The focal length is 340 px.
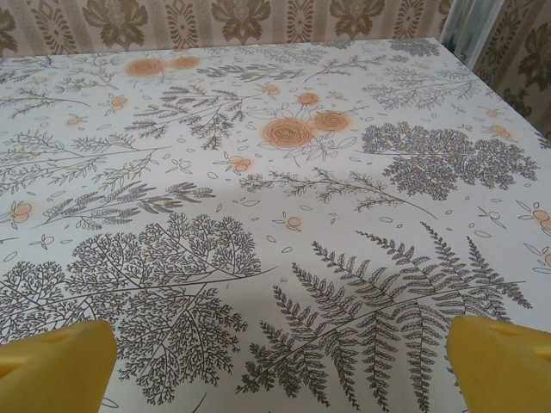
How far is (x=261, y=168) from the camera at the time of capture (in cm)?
24.5

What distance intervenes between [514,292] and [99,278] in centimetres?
22.8

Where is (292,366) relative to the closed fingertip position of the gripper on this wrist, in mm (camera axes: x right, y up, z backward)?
(5, -38, -62)

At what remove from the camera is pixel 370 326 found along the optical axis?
0.168 meters

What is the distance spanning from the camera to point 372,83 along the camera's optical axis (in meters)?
0.331

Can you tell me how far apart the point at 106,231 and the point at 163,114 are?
0.414 feet

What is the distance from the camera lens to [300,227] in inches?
8.24

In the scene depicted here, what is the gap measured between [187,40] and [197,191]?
0.270 m

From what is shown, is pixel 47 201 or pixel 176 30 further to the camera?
pixel 176 30

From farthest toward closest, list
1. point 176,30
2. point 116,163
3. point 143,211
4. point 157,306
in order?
point 176,30 > point 116,163 > point 143,211 > point 157,306

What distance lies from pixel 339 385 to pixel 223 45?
0.402 meters

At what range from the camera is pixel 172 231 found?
0.676 feet

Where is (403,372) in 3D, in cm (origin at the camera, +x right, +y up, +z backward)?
(5.8, -7.7, -15.4)

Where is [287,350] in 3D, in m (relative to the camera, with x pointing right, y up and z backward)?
(0.004, -0.069, -0.160)

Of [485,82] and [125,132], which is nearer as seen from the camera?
[125,132]

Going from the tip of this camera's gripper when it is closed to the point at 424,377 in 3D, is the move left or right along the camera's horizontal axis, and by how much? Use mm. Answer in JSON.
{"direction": "right", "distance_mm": 66}

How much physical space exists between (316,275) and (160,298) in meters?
0.084

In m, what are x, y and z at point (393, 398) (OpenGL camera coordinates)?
(0.051, -0.085, -0.147)

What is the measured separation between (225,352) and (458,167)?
0.686ft

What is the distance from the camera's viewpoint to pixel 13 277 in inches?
7.20

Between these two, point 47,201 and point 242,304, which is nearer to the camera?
point 242,304

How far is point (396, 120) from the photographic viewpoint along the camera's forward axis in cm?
28.9

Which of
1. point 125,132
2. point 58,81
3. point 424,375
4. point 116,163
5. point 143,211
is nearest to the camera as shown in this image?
point 424,375

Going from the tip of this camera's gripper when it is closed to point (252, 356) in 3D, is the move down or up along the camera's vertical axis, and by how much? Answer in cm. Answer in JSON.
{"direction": "down", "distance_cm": 3.5}

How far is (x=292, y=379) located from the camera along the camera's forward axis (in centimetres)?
15.1

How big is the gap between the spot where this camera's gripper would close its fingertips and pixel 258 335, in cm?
7.7

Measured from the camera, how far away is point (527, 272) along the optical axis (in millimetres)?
190
